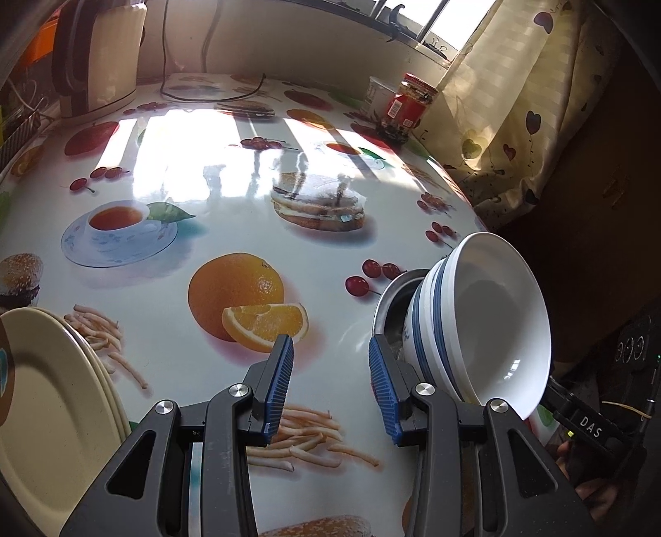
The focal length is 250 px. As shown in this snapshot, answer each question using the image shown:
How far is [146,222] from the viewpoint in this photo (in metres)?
0.154

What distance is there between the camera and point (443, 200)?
34.7 centimetres

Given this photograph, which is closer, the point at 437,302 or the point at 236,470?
the point at 236,470

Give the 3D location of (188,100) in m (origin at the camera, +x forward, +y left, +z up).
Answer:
(0.269, 0.211, 0.265)

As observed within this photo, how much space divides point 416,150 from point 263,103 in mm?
298

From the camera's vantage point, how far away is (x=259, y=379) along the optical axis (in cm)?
8.3

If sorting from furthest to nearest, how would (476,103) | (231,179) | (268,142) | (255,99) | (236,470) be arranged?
(476,103) > (255,99) > (268,142) > (231,179) > (236,470)

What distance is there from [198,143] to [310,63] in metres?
0.404

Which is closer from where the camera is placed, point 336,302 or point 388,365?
point 388,365

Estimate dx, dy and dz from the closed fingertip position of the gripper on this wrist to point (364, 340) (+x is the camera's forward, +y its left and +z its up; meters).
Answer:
(0.043, -0.026, -0.010)

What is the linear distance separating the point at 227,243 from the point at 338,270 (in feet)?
0.289

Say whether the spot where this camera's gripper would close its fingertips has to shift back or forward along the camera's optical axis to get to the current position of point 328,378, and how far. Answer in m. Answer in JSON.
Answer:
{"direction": "forward", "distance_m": 0.020}

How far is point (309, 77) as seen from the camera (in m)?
0.454

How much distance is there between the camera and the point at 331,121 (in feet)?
1.205

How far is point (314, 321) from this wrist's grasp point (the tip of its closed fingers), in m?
0.038

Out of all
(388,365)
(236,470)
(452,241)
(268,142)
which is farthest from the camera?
(452,241)

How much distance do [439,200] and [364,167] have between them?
128mm

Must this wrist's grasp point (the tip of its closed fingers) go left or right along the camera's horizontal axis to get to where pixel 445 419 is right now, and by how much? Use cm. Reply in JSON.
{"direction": "right", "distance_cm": 3.5}

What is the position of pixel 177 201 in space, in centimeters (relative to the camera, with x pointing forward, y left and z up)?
(17.6, 12.4, 6.2)

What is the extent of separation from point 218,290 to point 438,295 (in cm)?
12.9

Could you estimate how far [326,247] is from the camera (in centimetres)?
20.7

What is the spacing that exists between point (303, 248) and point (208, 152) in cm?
15.1

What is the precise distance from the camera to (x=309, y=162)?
26.8 cm

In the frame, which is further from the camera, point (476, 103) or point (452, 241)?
point (476, 103)

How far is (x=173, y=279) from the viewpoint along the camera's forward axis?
0.471 ft

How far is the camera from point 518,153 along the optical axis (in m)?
0.496

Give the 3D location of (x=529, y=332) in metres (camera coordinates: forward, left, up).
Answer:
(0.133, -0.141, -0.039)
